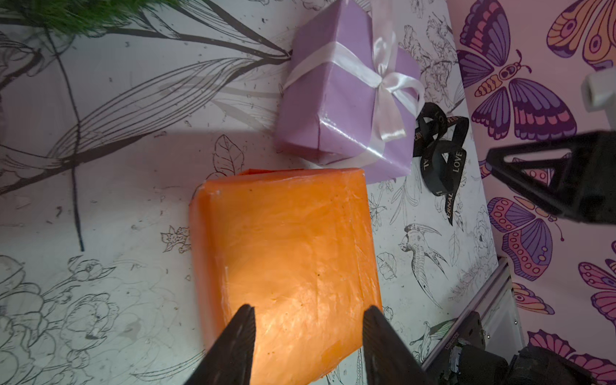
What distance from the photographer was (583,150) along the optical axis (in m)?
0.202

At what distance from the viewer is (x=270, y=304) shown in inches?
6.16

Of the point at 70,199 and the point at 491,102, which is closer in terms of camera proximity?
the point at 70,199

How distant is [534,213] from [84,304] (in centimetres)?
73.5

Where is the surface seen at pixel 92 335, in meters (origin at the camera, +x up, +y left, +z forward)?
(-0.089, 0.142, 0.168)

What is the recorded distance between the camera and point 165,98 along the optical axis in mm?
200

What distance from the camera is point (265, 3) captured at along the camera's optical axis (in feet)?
0.848

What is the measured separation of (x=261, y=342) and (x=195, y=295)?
0.083m

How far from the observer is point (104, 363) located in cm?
17.1

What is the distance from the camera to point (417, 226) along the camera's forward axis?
0.392m

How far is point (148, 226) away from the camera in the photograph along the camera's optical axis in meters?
0.189

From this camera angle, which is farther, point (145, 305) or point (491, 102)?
point (491, 102)

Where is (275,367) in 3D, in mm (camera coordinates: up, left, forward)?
(-100, 20, 155)

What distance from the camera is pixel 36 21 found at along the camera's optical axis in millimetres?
151

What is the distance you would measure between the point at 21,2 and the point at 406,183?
41.4 cm

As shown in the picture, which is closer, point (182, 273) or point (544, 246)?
point (182, 273)

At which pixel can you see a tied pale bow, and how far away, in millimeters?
(389,87), 229 millimeters

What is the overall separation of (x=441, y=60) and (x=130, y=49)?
53.2 cm
